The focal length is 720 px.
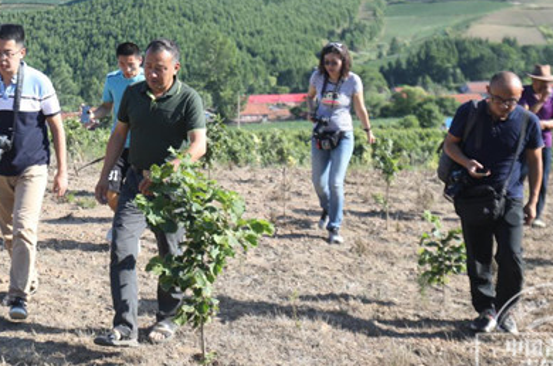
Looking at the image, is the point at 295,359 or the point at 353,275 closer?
the point at 295,359

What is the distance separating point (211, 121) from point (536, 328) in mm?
4958

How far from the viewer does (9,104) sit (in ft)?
15.2

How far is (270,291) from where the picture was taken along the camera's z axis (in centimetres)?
591

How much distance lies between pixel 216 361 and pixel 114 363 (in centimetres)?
63

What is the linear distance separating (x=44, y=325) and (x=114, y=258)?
94cm

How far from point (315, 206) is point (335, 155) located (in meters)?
1.95

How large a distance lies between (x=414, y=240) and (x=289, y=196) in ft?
6.76

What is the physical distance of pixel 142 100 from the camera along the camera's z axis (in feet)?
14.5

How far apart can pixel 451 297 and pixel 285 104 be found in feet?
211

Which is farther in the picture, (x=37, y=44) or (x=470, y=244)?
(x=37, y=44)

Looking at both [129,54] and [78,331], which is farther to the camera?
[129,54]

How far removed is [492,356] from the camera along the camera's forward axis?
4.93 m

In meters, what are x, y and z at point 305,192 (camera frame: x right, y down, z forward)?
(0.38, 0.12, 9.70)

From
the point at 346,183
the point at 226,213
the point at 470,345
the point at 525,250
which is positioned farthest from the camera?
the point at 346,183

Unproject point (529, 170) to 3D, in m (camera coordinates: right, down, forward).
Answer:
(1.77, -0.09, 5.22)

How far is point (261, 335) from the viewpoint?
5017 mm

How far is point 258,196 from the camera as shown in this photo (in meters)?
9.17

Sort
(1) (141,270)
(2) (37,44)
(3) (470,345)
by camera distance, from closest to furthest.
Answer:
(3) (470,345), (1) (141,270), (2) (37,44)

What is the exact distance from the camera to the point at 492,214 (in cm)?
502

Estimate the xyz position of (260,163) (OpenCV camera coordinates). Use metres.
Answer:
(-0.29, -0.34, 12.79)

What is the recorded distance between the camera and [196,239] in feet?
13.6

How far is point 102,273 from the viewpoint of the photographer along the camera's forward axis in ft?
19.7
